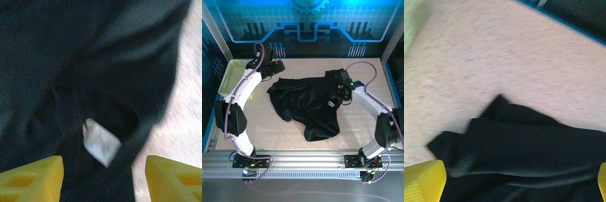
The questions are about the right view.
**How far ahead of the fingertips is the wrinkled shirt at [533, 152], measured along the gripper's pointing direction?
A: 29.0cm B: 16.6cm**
B

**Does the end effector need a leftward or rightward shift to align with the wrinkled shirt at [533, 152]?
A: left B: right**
B

